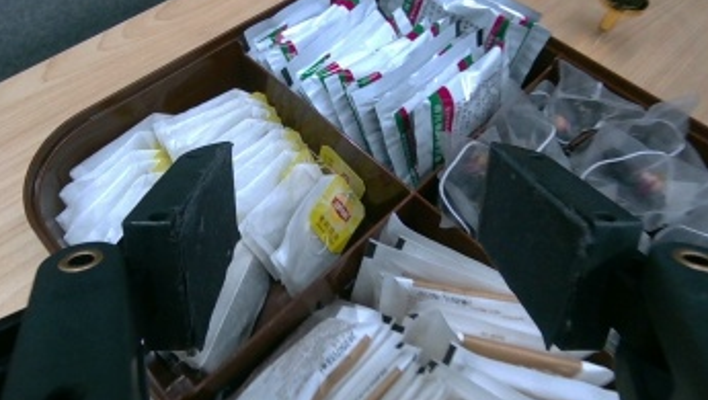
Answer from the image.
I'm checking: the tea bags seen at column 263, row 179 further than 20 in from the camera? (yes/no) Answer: no
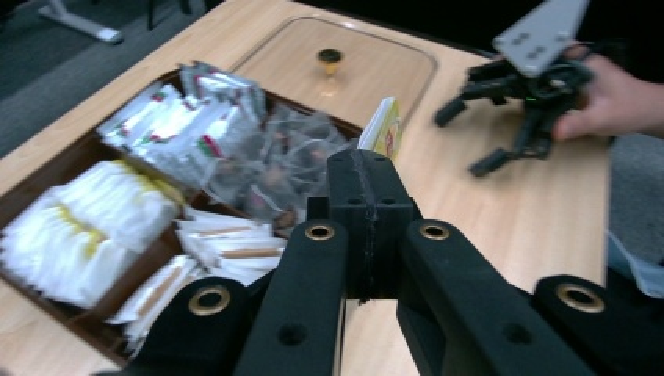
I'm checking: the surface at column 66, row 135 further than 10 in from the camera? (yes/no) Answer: yes
